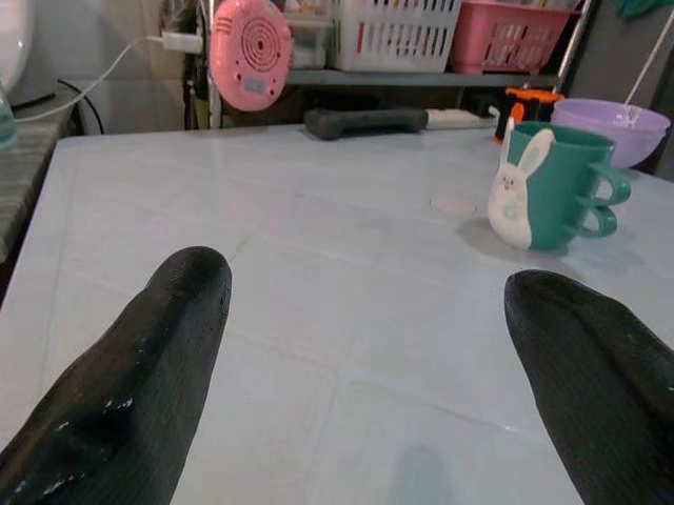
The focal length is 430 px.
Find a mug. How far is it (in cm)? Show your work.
Location: (553, 167)
Edges: (496, 175), (614, 204)
Apparent size = √((614 - 496)² + (204 - 175)²) = 122 px
Physical size ≈ 9.1 cm
Distance from the camera = focal length × physical size / apparent size = 430 × 9.1 / 122 = 32.1 cm
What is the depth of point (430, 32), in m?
0.738
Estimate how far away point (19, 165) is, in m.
0.467
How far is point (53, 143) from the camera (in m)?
0.558
